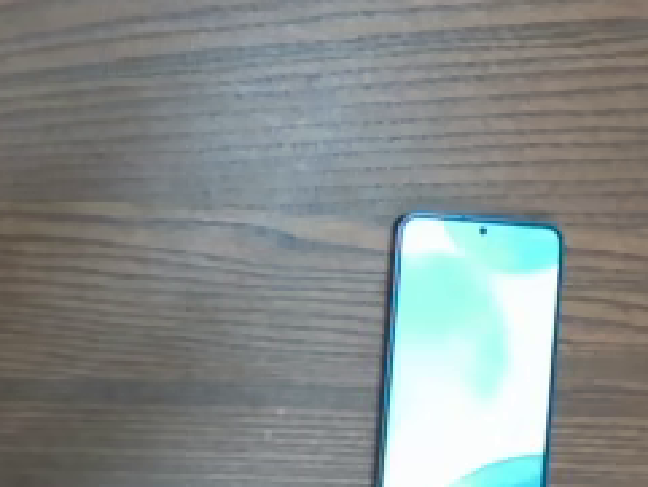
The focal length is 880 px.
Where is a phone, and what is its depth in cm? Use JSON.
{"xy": [477, 267], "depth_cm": 37.8}
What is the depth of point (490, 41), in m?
0.388
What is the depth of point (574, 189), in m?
0.394
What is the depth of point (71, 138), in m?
0.361
